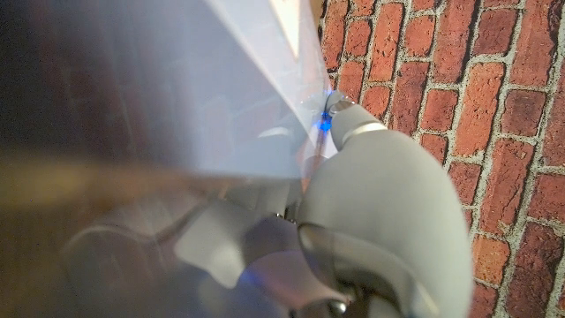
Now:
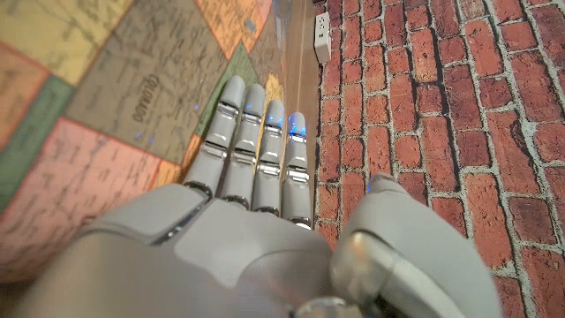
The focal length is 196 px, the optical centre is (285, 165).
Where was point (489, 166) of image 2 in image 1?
[504, 54]
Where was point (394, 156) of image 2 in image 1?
[402, 42]
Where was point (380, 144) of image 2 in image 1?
[391, 27]
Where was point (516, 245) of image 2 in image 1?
[494, 136]
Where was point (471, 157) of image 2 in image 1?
[489, 43]
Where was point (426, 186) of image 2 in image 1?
[427, 77]
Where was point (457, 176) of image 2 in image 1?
[464, 66]
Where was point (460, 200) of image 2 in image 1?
[457, 93]
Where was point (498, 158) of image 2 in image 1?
[518, 44]
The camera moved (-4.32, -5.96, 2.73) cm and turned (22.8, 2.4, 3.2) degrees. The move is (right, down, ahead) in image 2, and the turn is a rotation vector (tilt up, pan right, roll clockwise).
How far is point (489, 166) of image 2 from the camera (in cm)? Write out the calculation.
Same point in image 1: (504, 54)
Lens distortion: small, but non-square pixels can throw off triangulation
Depth ≈ 44.8 cm
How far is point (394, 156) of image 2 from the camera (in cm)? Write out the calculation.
Same point in image 1: (402, 42)
Lens distortion: small, but non-square pixels can throw off triangulation
Depth ≈ 53.4 cm
